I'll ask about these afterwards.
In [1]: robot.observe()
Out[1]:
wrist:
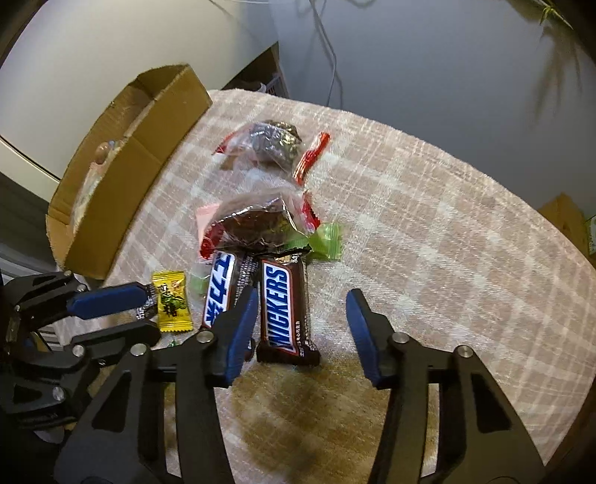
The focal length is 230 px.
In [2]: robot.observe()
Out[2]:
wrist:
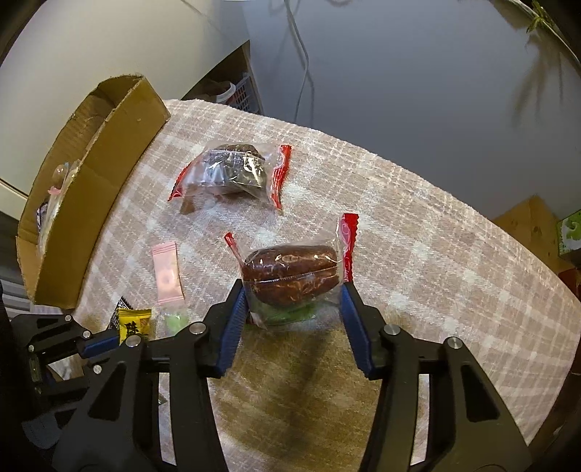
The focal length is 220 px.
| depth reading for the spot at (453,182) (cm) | 58 |
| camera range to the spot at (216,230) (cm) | 15 |
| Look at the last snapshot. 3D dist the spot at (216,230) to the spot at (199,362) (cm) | 11 |
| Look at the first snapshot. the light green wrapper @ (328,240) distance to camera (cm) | 15 |
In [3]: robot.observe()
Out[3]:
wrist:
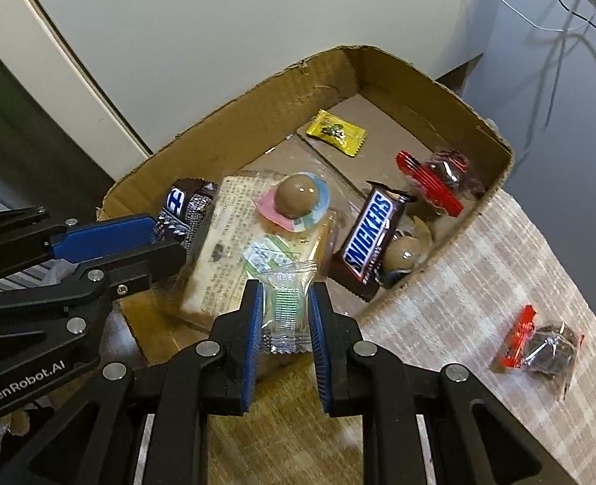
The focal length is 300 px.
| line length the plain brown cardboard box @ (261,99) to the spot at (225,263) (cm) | 13 |
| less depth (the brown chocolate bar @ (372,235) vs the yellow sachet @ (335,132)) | brown chocolate bar |
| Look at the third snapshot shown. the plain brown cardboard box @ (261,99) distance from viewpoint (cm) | 22 |
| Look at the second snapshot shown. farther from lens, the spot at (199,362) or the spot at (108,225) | spot at (108,225) |
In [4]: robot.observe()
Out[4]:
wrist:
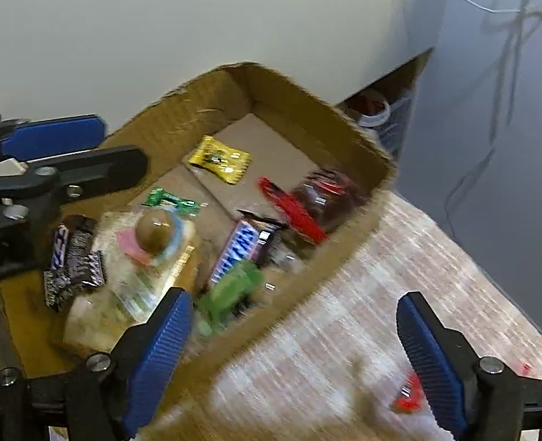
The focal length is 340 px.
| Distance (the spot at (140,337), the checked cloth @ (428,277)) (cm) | 19 |
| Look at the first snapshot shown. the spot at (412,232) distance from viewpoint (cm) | 15 |
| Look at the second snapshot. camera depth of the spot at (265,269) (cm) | 10 |
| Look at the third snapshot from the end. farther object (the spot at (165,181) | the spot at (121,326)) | spot at (165,181) |
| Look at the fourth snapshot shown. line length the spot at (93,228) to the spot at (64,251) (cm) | 3 |
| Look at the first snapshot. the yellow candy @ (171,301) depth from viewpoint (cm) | 15 |
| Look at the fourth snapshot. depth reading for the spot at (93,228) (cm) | 23 |
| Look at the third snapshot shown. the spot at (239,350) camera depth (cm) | 8 |
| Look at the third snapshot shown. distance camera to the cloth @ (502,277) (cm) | 19 |
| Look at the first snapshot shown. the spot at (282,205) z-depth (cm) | 13 |
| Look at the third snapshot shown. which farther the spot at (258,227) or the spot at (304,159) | spot at (304,159) |
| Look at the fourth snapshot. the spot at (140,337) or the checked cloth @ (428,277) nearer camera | spot at (140,337) |
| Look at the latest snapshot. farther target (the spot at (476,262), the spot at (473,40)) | spot at (476,262) |
